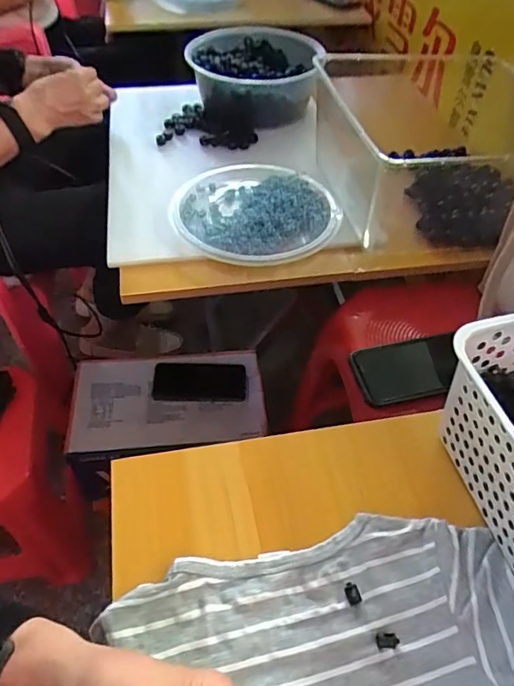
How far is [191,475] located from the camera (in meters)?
0.46

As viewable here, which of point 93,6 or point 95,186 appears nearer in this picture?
point 95,186

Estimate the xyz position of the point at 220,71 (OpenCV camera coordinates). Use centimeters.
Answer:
(-6.3, -46.1, 90.9)

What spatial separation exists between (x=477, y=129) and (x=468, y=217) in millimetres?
232

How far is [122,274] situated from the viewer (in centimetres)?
68.0

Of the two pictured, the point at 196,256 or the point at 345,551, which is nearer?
the point at 345,551

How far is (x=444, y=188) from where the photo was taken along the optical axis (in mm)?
788

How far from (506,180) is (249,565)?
67.9 centimetres

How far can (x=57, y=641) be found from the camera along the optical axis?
28.3 cm

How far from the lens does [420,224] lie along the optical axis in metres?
0.74

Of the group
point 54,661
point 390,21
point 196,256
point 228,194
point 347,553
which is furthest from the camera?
point 390,21

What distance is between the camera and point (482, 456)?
392 millimetres

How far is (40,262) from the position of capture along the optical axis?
92.9 centimetres

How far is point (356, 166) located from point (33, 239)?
1.785 feet

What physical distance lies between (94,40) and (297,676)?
1732 millimetres

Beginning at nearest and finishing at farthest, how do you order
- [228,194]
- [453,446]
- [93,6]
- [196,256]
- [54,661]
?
1. [54,661]
2. [453,446]
3. [196,256]
4. [228,194]
5. [93,6]

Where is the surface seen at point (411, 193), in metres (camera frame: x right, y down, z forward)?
(0.231, -0.223, 0.791)

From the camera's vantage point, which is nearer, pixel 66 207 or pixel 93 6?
pixel 66 207

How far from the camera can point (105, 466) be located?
2.835 feet

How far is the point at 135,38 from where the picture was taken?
1.25 meters

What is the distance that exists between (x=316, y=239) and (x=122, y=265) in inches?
10.16

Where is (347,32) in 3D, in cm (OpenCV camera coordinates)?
(21.2, -73.1, 126.5)

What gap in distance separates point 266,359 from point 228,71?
0.51m
